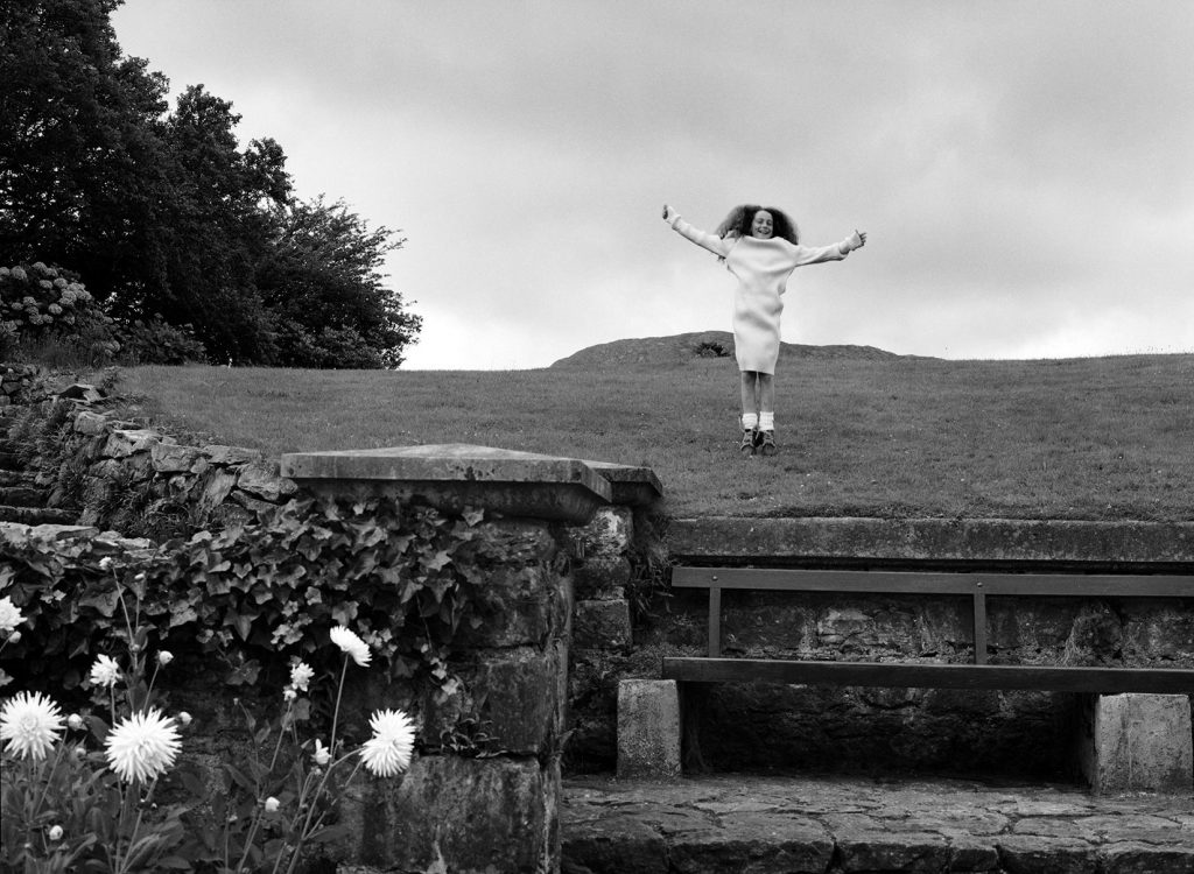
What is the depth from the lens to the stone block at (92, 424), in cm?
1018.0
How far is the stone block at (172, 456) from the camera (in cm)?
903.1
